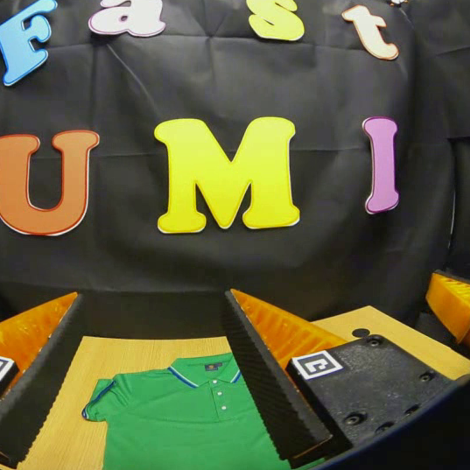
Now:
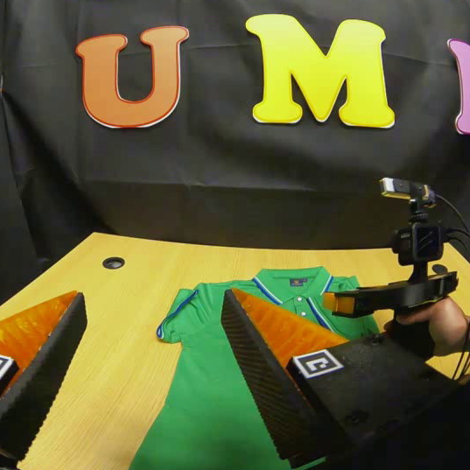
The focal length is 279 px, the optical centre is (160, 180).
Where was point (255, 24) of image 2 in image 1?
[163, 132]
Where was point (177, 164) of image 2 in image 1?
[84, 271]
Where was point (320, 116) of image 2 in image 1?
[224, 224]
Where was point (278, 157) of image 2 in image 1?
[183, 263]
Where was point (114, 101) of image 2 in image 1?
[24, 208]
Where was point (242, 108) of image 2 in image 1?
[148, 220]
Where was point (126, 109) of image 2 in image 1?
[36, 217]
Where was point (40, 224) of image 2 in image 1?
out of view
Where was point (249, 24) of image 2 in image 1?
[157, 131]
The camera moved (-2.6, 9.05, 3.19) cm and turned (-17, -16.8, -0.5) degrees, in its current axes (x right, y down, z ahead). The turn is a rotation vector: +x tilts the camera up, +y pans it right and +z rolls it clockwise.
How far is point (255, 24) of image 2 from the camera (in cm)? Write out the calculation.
Same point in image 1: (163, 132)
Lens distortion: too large to triangulate
Estimated depth ≈ 50.7 cm
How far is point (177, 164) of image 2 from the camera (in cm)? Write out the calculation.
Same point in image 1: (84, 271)
Lens distortion: too large to triangulate
Estimated depth ≈ 64.3 cm
